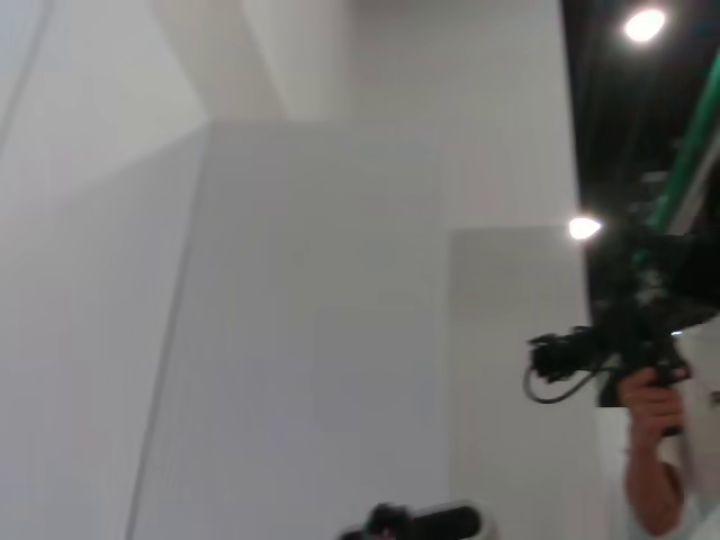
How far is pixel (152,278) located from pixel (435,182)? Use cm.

About 44 cm.

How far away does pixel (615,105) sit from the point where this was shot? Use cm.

About 399 cm.

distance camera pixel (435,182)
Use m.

About 1.05 m.

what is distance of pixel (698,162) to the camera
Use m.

About 3.38 m.

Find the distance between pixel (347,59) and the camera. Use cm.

About 231 cm.

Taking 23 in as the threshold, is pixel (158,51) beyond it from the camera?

Yes.

